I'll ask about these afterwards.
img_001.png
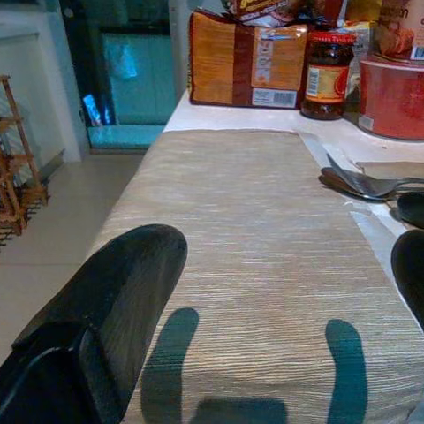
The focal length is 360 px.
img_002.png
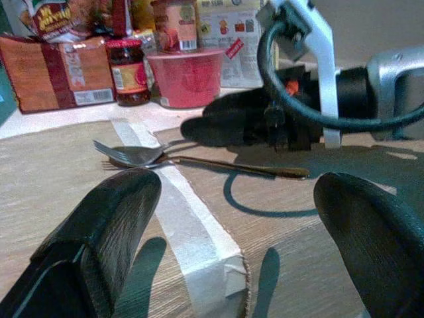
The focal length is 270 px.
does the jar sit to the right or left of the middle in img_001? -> Right
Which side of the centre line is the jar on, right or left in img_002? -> Left
